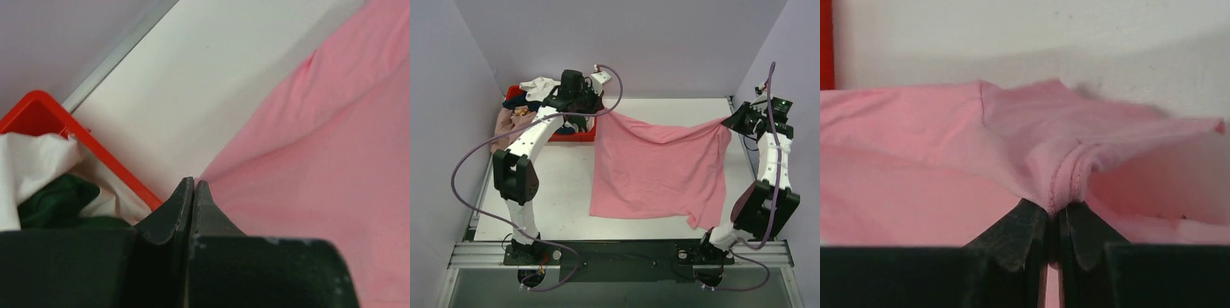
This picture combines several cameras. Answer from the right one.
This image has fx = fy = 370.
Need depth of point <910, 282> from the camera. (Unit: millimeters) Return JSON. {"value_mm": 33}
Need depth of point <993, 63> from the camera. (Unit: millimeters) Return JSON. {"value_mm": 422}
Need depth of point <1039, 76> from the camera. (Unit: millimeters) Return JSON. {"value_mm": 389}
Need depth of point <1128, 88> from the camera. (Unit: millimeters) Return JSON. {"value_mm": 337}
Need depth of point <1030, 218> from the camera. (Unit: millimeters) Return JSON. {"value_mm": 99}
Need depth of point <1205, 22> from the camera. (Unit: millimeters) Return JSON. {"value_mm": 297}
